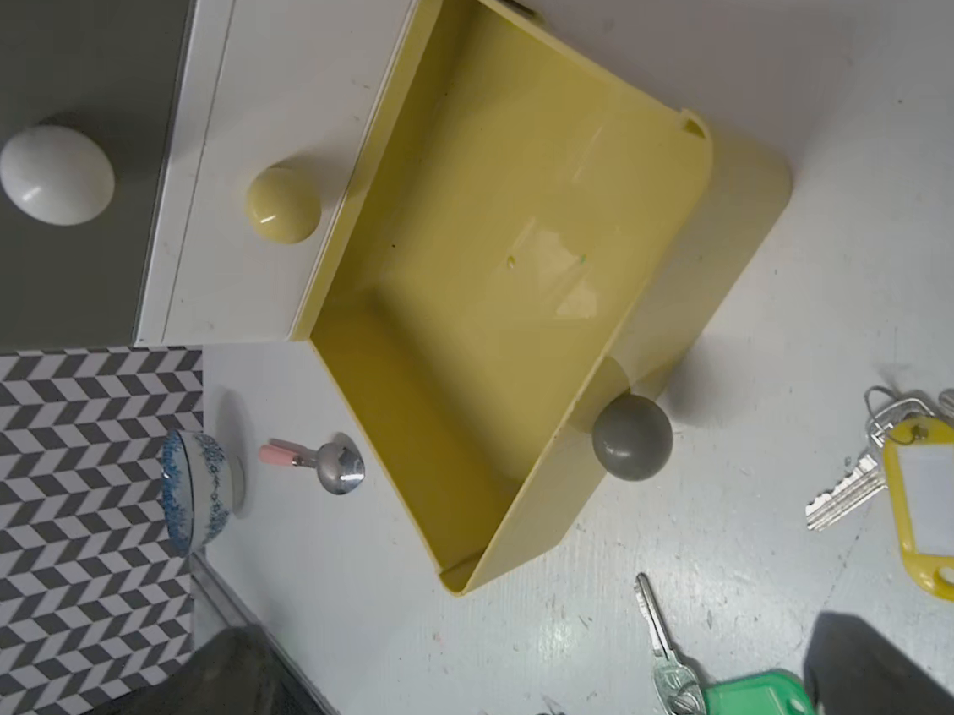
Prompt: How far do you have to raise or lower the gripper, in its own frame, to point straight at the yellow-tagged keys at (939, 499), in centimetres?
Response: The TCP, moving up or down in the tool frame to center on the yellow-tagged keys at (939, 499), needs to go 2.7 cm down.

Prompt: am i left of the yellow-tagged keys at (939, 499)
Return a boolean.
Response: true

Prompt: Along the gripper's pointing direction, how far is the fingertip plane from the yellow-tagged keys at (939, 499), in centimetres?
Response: Measured along the approach axis, the fingertips are short of the yellow-tagged keys at (939, 499) by 5.8 cm.

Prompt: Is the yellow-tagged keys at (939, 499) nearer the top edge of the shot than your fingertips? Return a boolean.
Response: True.

